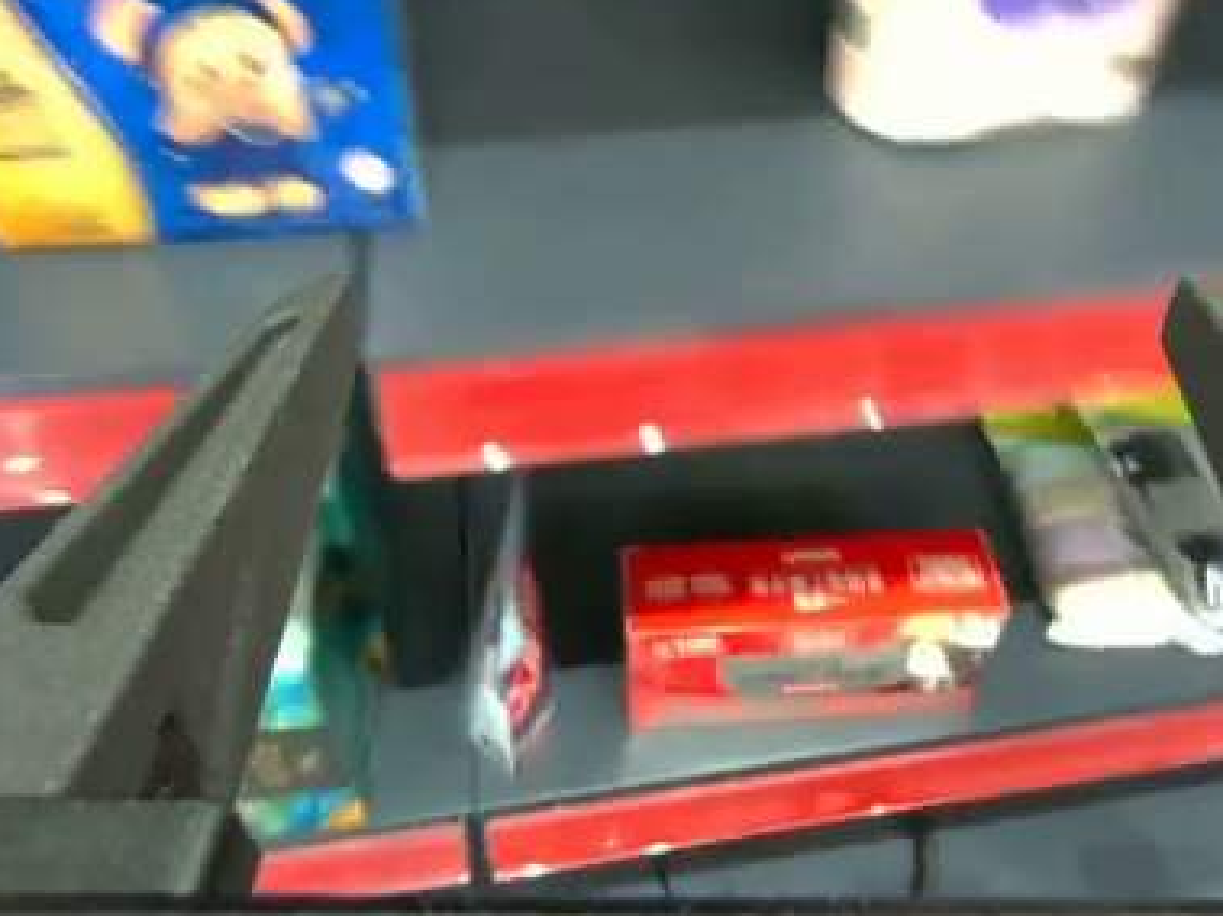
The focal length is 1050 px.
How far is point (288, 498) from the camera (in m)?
0.103
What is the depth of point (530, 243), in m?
0.441
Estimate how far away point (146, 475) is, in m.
0.090
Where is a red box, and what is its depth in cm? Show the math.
Pixel: (814, 627)
Edges: (628, 637), (1005, 617)
Span in pixels = sqrt((1005 - 628)**2 + (637 - 617)**2) = 378 px
Real span ~ 24.0 cm
Depth = focal length * real span / span in pixels = 1050 * 24.0 / 378 = 66.7 cm
